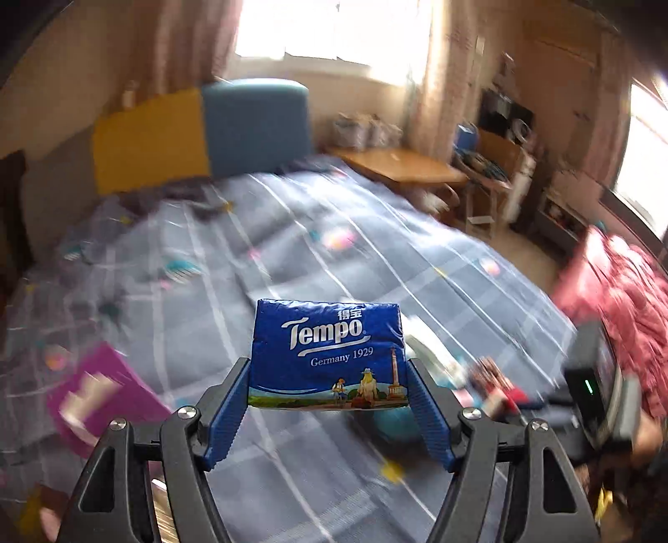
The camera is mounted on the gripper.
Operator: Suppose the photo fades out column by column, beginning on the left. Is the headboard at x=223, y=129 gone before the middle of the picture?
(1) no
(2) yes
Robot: 2
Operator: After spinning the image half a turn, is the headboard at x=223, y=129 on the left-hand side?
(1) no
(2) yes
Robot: 1
